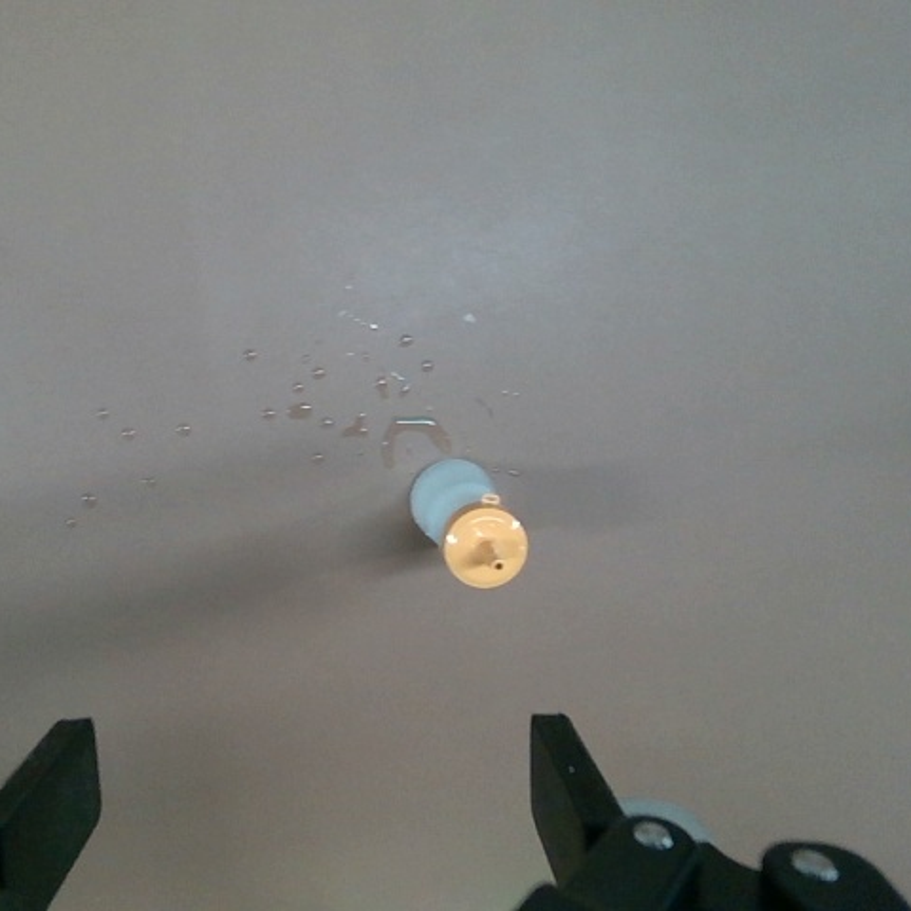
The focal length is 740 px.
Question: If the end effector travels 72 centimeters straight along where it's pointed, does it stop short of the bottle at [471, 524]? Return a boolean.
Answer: false

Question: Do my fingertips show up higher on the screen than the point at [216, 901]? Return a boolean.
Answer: true

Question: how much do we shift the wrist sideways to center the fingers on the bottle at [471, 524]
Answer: 0.08 meters to the right

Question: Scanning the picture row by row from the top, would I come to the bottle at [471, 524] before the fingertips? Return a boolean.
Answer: true

